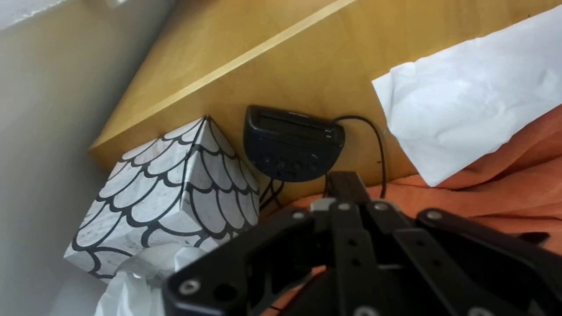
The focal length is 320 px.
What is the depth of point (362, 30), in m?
0.28
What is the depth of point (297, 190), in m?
0.39
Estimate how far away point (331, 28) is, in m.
0.28
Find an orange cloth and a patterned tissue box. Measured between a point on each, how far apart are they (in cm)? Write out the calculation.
Orange cloth: at (439, 199), depth ≈ 35.3 cm
Patterned tissue box: at (175, 175), depth ≈ 25.7 cm
Offset in the image plane ≈ 25.9 cm
Depth offset = 35.3 - 25.7 = 9.6 cm
Total distance = sqrt(offset in the image plane^2 + depth offset^2) = sqrt(25.9^2 + 9.6^2) = 27.6 cm
